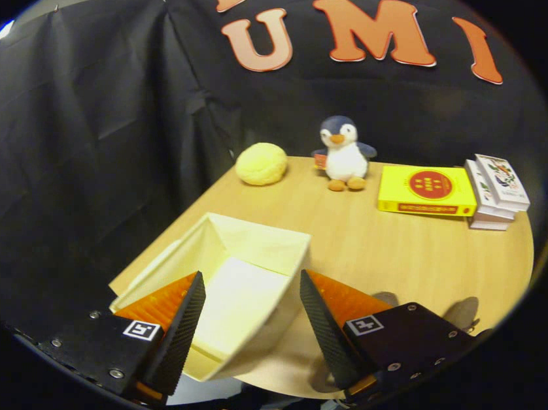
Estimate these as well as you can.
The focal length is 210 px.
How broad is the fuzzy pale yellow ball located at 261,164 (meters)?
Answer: Approximately 0.170 meters.
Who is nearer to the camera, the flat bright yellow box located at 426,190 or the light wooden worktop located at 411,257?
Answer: The nearer one is the light wooden worktop.
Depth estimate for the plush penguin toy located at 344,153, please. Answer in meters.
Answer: Maybe 0.557 meters.
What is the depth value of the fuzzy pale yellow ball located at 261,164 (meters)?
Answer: It's roughly 0.654 meters from the lens.
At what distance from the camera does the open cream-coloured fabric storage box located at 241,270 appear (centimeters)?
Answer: It's about 41.3 centimeters away.
